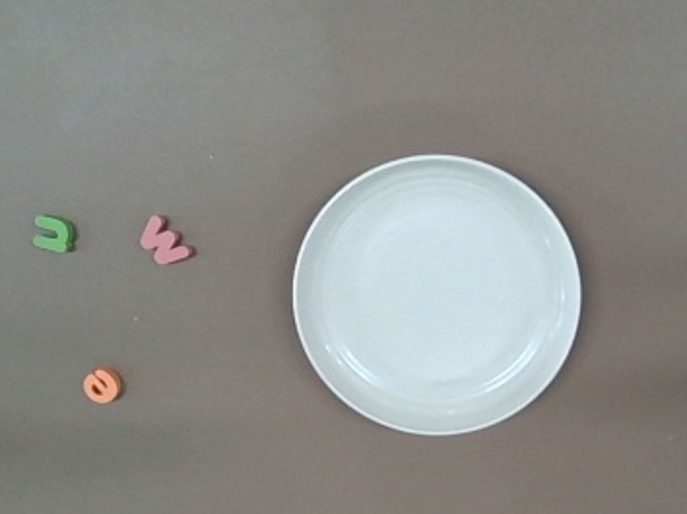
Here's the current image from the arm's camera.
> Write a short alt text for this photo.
Three colourful toy letters lie beside a pale round plate on a grey-brown surface.
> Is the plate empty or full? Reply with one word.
Empty
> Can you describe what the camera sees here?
A round, pale plate sits on a plain grey-brown surface. To its left are three small toy letters, one green, one pink and one orange.
> How far into the scene is the beige plate near 437,293, counting from the camera, in meters? Roughly is fine.
0.53 metres.
